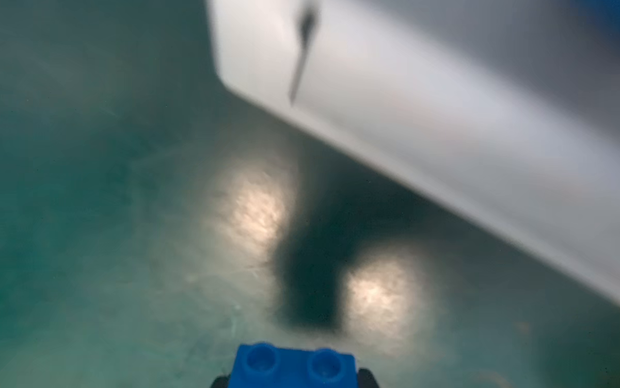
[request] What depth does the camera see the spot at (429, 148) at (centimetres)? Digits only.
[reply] 10.2
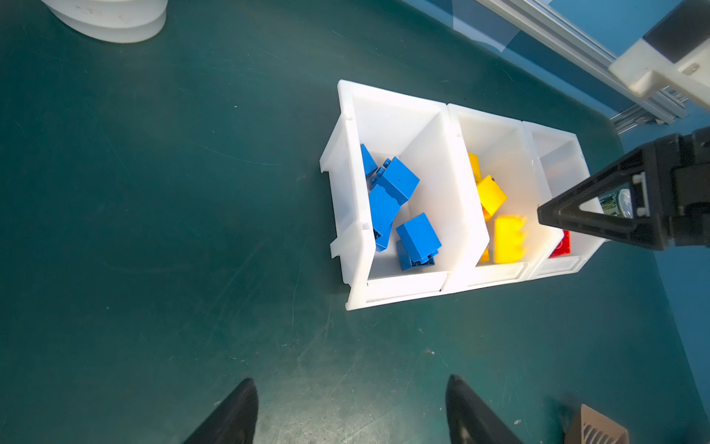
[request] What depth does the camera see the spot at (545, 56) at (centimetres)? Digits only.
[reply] 48.4
